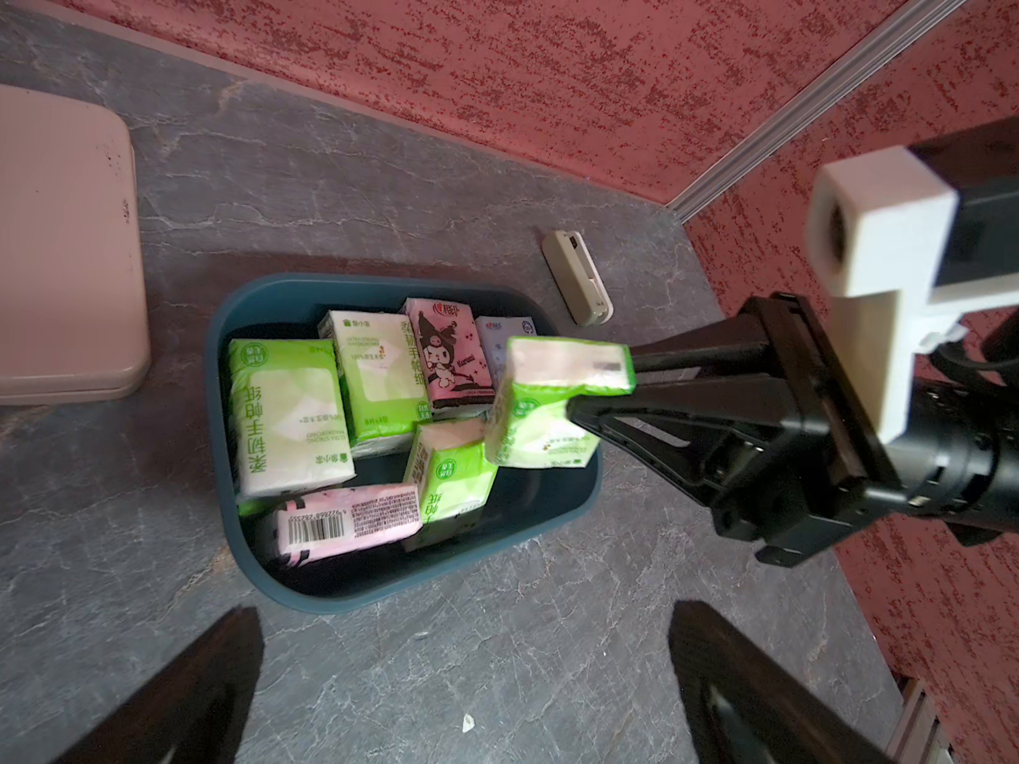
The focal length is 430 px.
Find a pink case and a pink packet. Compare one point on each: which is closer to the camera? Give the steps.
Pink case: pixel (47, 329), depth ~ 20.0 cm
Pink packet: pixel (444, 326), depth ~ 28.8 cm
Comparison: 20.0 < 28.8
Answer: pink case
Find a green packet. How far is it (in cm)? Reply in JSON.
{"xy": [555, 369], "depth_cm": 17.7}
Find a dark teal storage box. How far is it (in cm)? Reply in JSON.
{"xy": [277, 308], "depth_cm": 24.1}
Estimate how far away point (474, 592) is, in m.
0.293
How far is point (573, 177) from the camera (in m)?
0.591
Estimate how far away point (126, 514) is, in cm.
21.2
